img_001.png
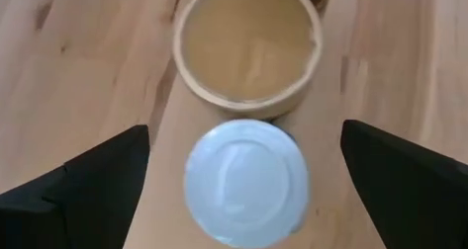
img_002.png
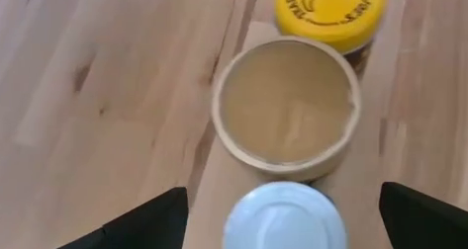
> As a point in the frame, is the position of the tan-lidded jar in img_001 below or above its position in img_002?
above
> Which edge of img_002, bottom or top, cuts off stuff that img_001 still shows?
bottom
